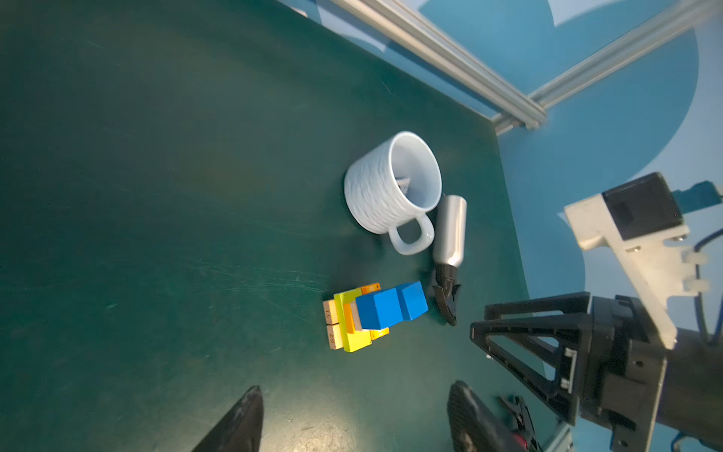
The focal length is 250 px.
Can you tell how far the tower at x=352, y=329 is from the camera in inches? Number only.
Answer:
10.4
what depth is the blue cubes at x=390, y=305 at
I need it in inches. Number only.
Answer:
9.3
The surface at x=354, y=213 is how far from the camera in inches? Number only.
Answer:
12.9
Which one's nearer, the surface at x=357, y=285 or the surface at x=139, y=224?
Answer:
surface at x=139, y=224
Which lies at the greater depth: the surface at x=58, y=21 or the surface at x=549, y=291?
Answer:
surface at x=549, y=291
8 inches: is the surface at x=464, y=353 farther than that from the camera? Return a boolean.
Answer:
True
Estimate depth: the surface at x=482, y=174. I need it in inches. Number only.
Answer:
22.4
